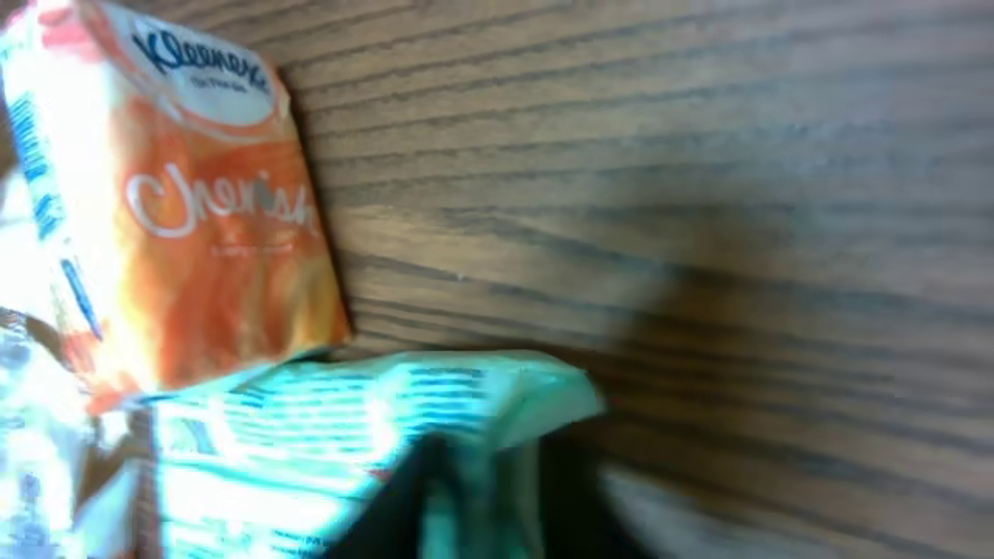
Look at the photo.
(1) Cutting the print down the middle and keeping only the right piece, would you still have most of the teal packet at pixel (277, 451)?
Solution: No
(2) Is 'go left' good advice for getting the gripper to the teal packet at pixel (277, 451), judging by the camera view?
Solution: Yes
(3) For someone facing the lens head-on, which arm, left or right, would have to reach across their body to touch the orange Kleenex tissue pack?
Solution: Left
(4) Which half, bottom or top, does the orange Kleenex tissue pack occupy after the frame is given a three-quarter turn anticlockwise?
Solution: Top
(5) If you scatter-plot the objects' pixel coordinates on matplotlib's default y-up axes without inverting them, which of the teal packet at pixel (277, 451) or the orange Kleenex tissue pack is plotted lower?
Solution: The orange Kleenex tissue pack
